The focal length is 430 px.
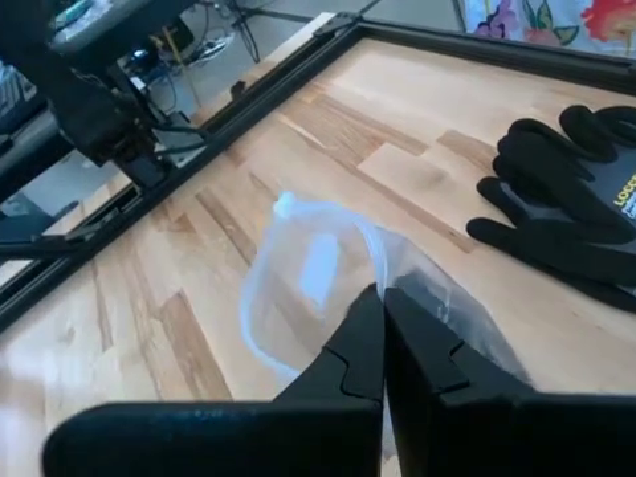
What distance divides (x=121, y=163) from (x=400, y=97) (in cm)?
36.6

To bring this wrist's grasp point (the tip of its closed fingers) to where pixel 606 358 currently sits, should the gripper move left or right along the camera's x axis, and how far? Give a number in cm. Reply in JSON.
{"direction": "right", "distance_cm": 14.8}

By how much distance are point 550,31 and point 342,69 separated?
38.98 inches

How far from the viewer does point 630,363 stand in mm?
229

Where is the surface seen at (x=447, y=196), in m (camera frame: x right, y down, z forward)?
(0.112, -0.036, 0.368)

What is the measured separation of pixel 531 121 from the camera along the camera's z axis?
331 millimetres

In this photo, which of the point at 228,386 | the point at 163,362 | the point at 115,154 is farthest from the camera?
the point at 115,154

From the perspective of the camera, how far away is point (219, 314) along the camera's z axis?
410 millimetres

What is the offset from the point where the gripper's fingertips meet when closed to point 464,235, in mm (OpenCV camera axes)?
(100, -21, 227)

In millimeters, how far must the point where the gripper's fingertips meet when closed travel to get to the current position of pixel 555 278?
222

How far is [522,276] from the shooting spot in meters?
0.290

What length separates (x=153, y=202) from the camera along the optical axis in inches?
23.82

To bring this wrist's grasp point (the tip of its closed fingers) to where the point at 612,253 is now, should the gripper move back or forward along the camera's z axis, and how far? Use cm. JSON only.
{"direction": "forward", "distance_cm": 14.8}

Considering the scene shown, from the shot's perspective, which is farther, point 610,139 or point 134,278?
point 134,278

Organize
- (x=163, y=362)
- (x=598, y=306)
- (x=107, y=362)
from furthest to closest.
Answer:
(x=107, y=362)
(x=163, y=362)
(x=598, y=306)

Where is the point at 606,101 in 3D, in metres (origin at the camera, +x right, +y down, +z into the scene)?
(0.242, -0.115, 0.348)

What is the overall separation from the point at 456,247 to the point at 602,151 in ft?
0.402

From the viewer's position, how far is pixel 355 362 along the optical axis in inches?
2.65

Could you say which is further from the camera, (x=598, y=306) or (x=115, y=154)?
(x=115, y=154)

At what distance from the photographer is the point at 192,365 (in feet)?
1.266

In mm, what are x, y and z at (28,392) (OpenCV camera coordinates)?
(-310, 165, 473)

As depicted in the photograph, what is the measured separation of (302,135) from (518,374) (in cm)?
38.8

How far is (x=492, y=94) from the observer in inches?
16.71

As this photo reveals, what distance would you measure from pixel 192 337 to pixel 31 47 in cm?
33.7

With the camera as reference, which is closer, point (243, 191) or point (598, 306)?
point (598, 306)

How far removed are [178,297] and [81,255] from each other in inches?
8.68

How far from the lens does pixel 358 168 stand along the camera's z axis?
1.477 ft
